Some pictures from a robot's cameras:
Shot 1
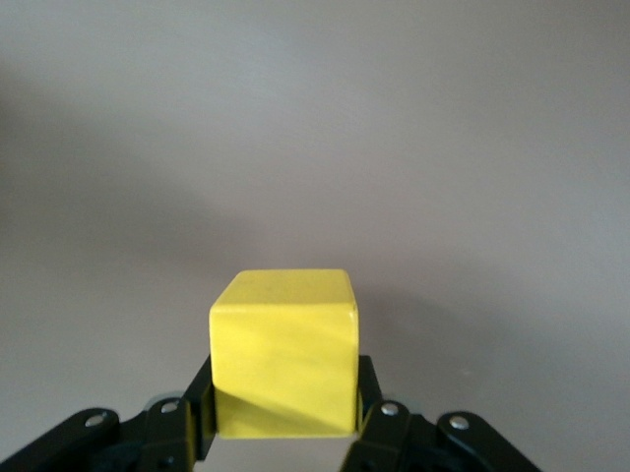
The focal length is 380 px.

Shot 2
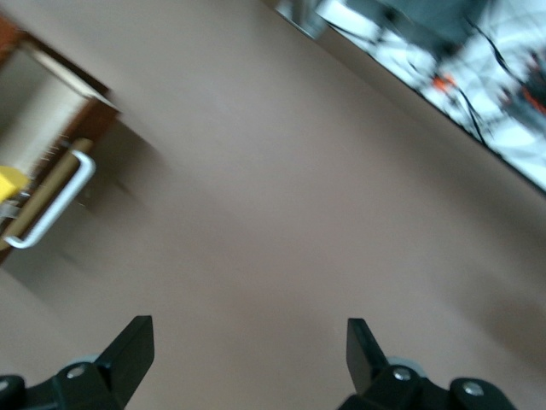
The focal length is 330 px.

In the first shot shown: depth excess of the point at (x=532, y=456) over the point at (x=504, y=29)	4.4 centimetres
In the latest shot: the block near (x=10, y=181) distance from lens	47.2 centimetres
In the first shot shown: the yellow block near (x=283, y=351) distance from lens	13.2 centimetres
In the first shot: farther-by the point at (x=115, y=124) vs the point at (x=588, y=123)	4.3 centimetres
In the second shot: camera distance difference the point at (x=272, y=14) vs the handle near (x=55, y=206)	10.4 centimetres
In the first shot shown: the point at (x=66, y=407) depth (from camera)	35.0 centimetres
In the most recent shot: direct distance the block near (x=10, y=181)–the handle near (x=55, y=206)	6.7 centimetres
